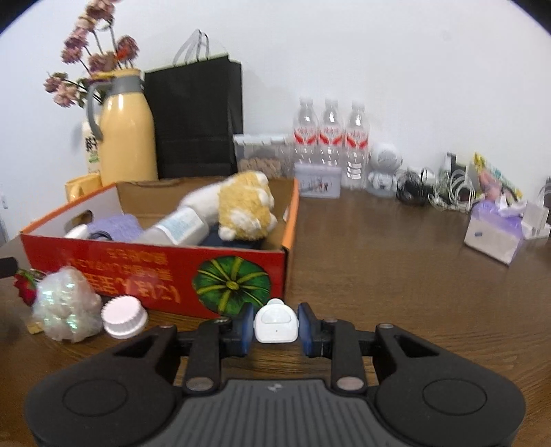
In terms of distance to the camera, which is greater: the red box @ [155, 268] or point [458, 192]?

point [458, 192]

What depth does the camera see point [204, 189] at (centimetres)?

29.8

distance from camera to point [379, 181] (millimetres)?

583

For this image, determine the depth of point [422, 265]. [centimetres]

28.7

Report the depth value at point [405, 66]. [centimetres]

46.9

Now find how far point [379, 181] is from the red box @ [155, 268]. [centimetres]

56.2

